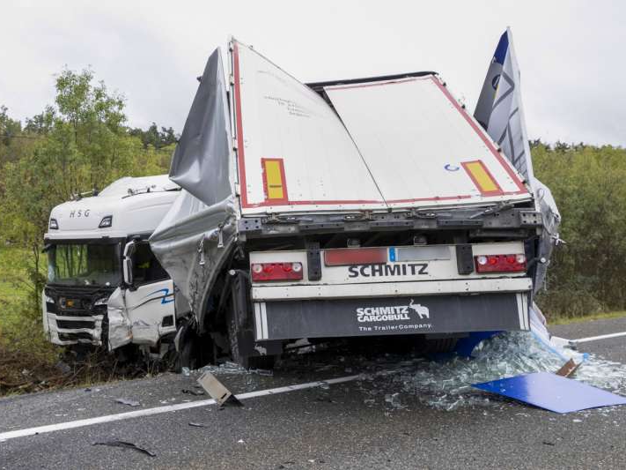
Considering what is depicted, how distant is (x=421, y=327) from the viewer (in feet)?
14.7

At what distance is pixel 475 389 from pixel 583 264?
1505 centimetres

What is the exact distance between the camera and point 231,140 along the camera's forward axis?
4854mm

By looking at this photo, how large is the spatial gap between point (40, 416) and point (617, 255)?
17.8 meters

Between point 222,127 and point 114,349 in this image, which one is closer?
point 222,127

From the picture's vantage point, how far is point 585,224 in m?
18.2

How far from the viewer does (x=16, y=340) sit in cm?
802

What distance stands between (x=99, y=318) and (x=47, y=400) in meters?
3.32

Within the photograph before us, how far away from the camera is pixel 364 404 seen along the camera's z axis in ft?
15.9

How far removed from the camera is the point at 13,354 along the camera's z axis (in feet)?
24.9

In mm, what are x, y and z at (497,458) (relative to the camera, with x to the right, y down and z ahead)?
(1037, 1256, 3684)

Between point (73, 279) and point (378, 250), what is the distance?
18.5 feet

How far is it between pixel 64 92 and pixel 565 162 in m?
14.9

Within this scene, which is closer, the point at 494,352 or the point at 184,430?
the point at 184,430

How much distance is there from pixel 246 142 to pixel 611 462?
126 inches

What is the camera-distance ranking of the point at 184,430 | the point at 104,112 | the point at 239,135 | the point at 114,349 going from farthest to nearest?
the point at 104,112 > the point at 114,349 > the point at 239,135 > the point at 184,430

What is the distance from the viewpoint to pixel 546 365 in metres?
5.72

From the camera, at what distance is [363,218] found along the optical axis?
14.8 feet

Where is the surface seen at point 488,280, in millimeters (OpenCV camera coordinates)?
(1224, 320, 4564)

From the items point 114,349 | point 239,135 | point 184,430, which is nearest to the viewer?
point 184,430

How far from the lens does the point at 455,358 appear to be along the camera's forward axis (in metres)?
5.97

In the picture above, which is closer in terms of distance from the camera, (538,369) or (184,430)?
(184,430)

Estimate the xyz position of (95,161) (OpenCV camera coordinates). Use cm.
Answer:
(-463, -156, 1377)
